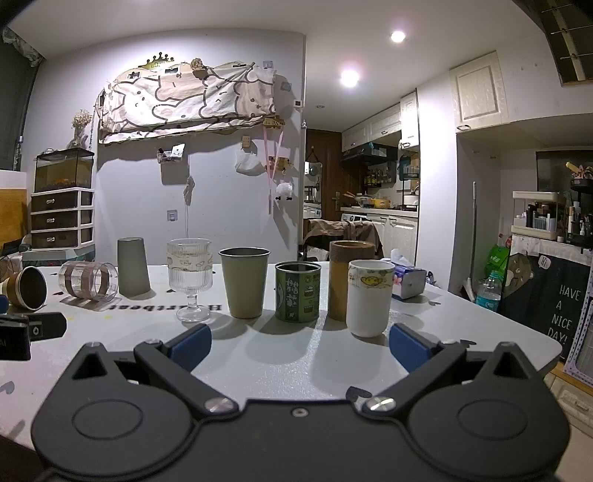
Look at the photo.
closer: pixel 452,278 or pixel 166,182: Pixel 166,182
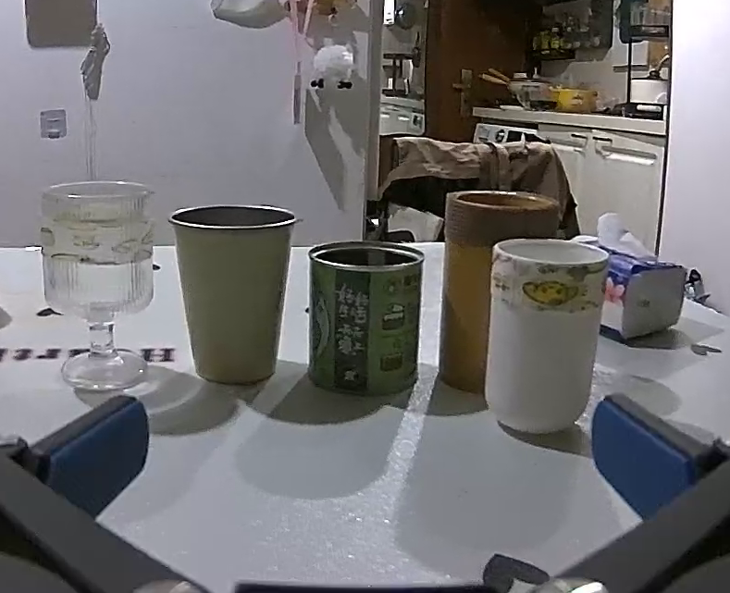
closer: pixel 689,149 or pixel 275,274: Pixel 275,274
